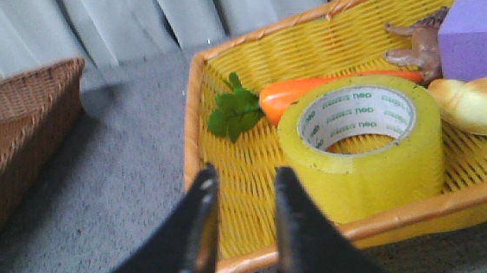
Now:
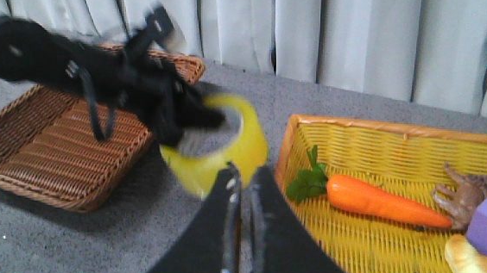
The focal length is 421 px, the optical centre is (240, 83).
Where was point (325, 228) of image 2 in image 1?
[278, 154]
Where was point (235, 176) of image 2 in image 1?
on the gripper
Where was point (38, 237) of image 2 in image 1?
out of view
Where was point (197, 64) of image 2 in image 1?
[74, 61]
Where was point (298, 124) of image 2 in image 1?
[205, 61]
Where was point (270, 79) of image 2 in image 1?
[176, 54]
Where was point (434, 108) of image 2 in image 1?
hidden
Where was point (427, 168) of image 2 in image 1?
[370, 41]
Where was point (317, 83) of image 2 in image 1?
[227, 35]
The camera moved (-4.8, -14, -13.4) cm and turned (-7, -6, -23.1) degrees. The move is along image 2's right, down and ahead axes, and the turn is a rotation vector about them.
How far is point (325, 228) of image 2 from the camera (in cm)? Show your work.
Match in image 1: (278, 154)
Lens distortion: small
Without the rotation = (278, 154) rotated by (7, 6, 23.1) degrees = (300, 122)
Shift in y = 122 - 228 = -106 px
Pixels from centre = 122 - 83 = 39 px
Depth = (focal length * move down - pixels from centre * move ahead) / shift = (421 * (-14) - 39 * (-13.4)) / (-106) = (-5894 - (-522.6)) / (-106) = -5371.4 / (-106) = 50.7 cm
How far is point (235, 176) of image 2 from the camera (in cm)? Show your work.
Match in image 1: it moves with the camera, so can't triangulate
Depth by eye ≈ 10.8 cm
